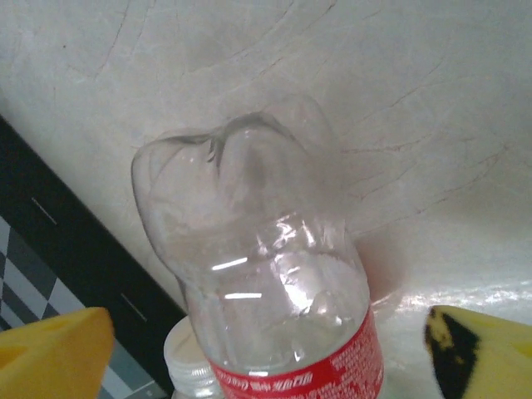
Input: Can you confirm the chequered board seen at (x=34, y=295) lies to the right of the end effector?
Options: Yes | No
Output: No
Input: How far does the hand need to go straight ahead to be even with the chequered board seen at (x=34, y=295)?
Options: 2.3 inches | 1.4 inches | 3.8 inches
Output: 3.8 inches
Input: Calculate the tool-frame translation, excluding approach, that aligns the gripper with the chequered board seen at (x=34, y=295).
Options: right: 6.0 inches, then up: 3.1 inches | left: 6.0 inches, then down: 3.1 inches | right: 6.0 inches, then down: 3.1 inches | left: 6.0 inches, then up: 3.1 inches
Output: left: 6.0 inches, then down: 3.1 inches
